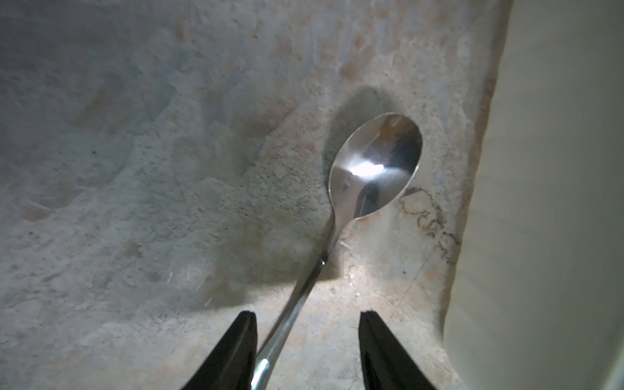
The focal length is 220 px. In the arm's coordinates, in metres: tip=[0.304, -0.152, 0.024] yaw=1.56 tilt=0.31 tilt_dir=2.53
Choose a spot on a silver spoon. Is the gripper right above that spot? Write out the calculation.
Silver spoon: pixel (374, 164)
Spot straight below the gripper: (302, 298)
Error right in the image ~ 0.030 m
Error up in the image ~ 0.062 m
Image right, in the arm's axes = (cos(yaw), sin(yaw)) = (cos(1.56), sin(1.56)) = (0.011, 1.000)
Image up, in the arm's axes = (-sin(yaw), cos(yaw)) = (-1.000, 0.011)
Move = error right * image right + error up * image up = 0.030 * (0.011, 1.000) + 0.062 * (-1.000, 0.011) = (-0.062, 0.031) m
Goal = tip + move = (0.304, -0.152) + (-0.062, 0.031) = (0.242, -0.121) m
Distance to move = sqrt((-0.062)**2 + 0.031**2) = 0.069 m
Lined up (within 0.02 m)? 0.069 >= 0.02, so no
